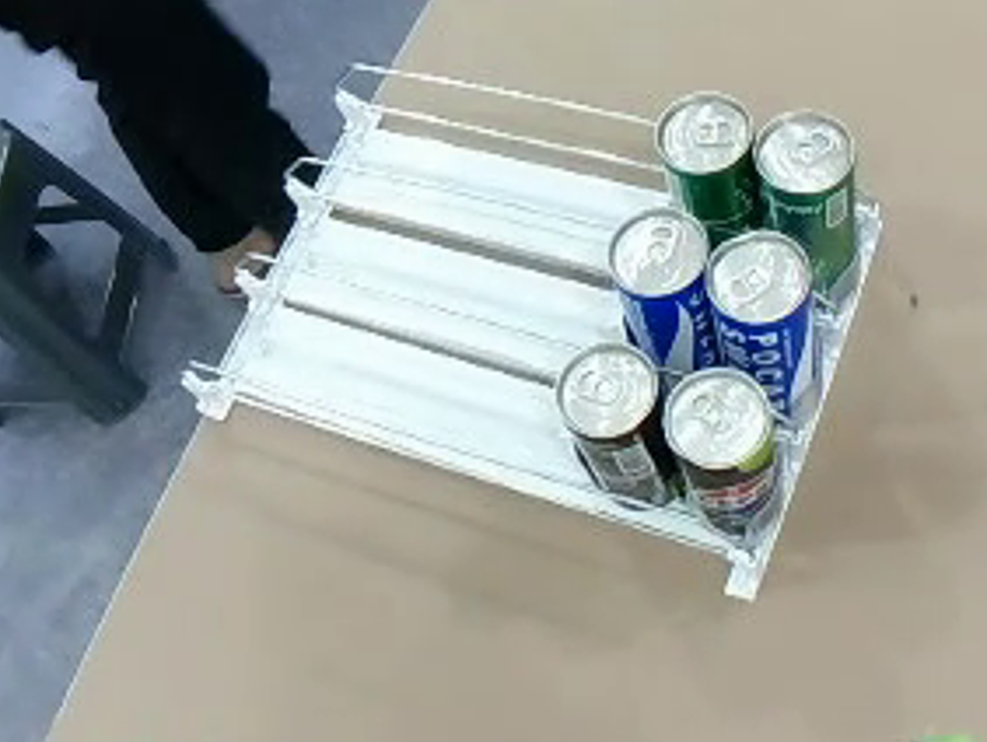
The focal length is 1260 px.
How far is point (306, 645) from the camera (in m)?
0.72
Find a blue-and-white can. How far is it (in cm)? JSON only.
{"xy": [757, 281], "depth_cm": 60.2}
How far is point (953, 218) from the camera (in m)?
0.75
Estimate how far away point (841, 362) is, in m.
0.73
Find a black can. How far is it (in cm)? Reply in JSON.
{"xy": [610, 386], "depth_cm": 61.5}
